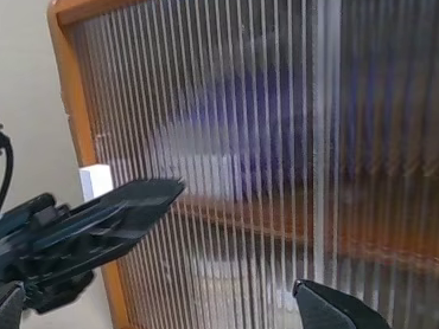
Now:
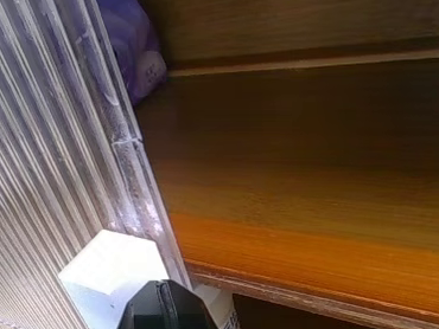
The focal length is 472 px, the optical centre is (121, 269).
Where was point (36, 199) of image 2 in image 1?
[290, 194]
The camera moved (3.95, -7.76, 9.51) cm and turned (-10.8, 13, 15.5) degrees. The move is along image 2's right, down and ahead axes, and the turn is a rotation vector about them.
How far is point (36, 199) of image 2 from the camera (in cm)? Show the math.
Same point in image 1: (290, 194)
Lens distortion: small
With the camera's turn undone = (290, 194) rotated by (10.8, -13, -15.5) degrees = (145, 76)
Disparity in y = 76 − 199 = -123 px
Pixels from centre = 76 − 269 = -193 px
Depth = (focal length × move down − pixels from centre × move ahead) / disparity = (472 × (-7.76) − (-193) × 9.51) / (-123) = (-3662.72 − (-1835.43)) / (-123) = -1827.29 / (-123) = 14.9 cm
